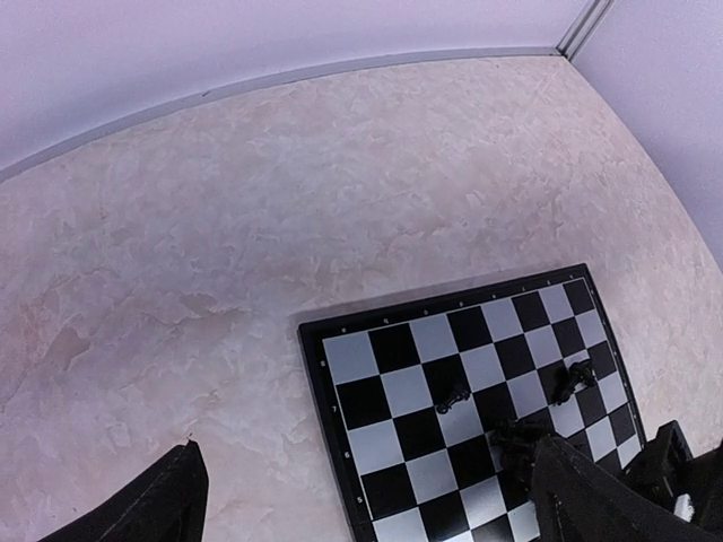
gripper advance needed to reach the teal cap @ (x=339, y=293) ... Not found
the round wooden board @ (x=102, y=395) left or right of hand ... Round wooden board not found
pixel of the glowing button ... Not in this picture
